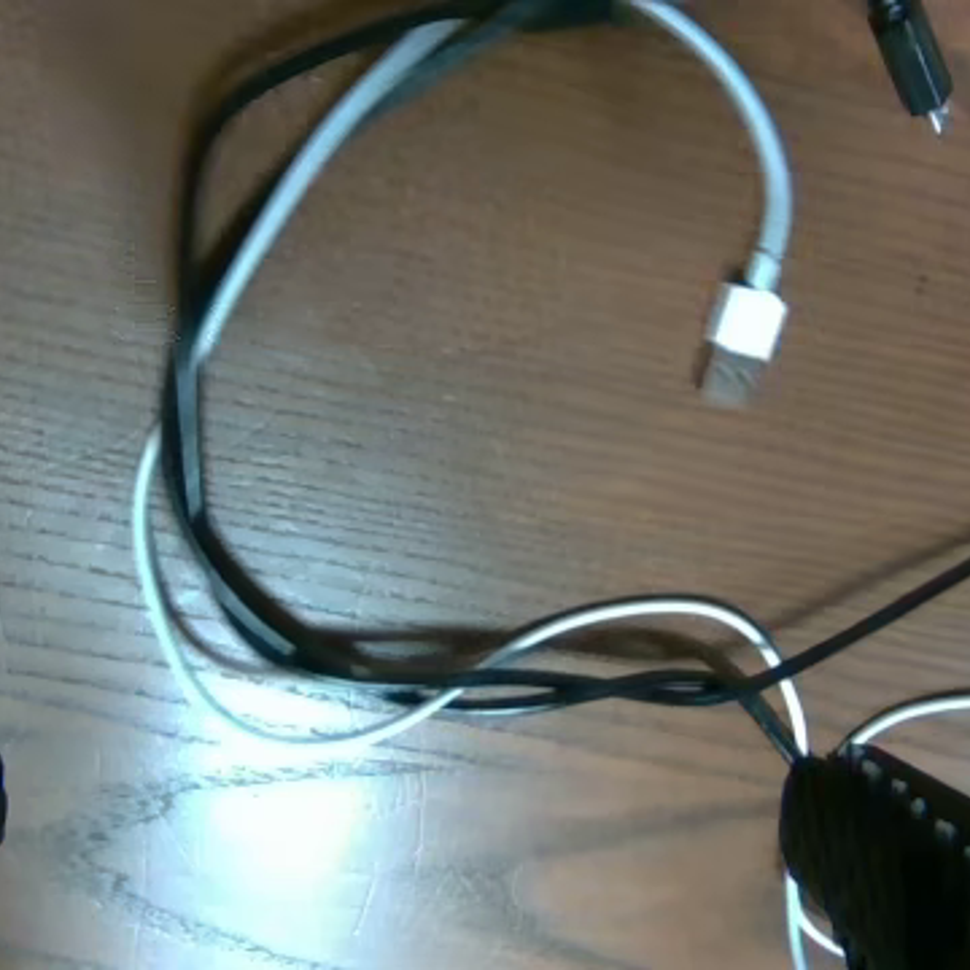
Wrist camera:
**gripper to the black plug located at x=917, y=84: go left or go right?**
Right

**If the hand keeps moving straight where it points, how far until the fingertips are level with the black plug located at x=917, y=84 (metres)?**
Roughly 0.139 m

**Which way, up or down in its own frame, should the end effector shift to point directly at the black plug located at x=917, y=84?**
Up

